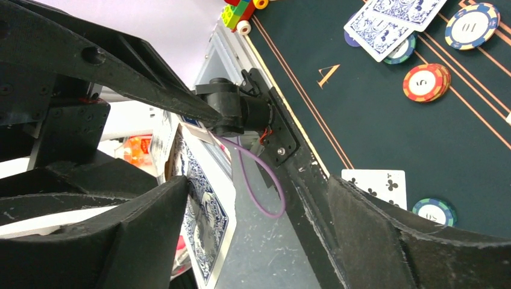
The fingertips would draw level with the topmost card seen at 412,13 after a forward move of 9 inches.
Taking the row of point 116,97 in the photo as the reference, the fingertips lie below it.
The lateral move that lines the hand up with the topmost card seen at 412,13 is 7 inches to the right.
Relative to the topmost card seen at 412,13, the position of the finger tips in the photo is lower.
